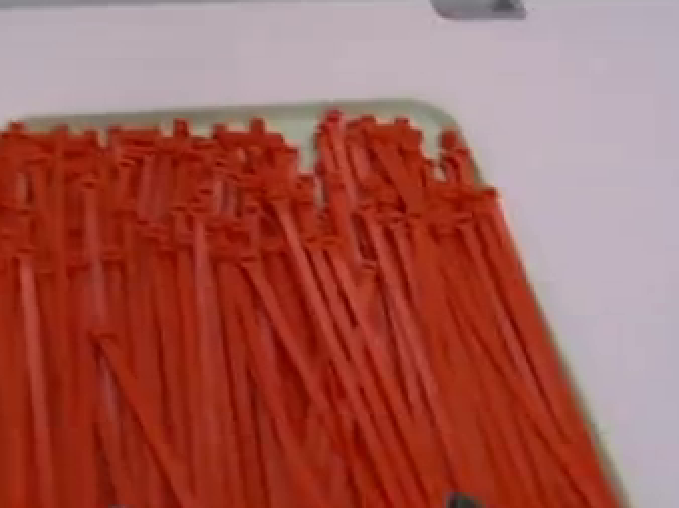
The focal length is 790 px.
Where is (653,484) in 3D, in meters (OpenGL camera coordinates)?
(0.130, -0.096, -0.332)

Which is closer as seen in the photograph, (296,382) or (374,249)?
(296,382)

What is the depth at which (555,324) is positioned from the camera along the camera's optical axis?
1.247ft

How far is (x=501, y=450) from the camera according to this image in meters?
0.33

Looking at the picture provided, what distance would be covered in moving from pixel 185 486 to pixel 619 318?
0.22 metres

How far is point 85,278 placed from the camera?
1.145 feet

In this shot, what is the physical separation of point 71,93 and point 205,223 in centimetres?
14.4

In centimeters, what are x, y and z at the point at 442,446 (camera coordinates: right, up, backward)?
(4.2, -7.8, -32.1)

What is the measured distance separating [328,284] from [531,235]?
0.397ft

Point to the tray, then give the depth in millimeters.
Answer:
(424,113), 461 millimeters

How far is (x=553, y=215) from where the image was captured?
0.43m

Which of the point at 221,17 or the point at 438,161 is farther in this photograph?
the point at 221,17

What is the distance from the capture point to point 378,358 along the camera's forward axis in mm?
339

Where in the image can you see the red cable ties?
(250, 354)

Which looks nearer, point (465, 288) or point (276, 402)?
point (276, 402)

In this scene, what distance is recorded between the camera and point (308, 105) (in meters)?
0.45

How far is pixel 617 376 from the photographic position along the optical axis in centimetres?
36.5

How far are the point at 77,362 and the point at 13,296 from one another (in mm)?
47

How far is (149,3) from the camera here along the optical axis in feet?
1.77
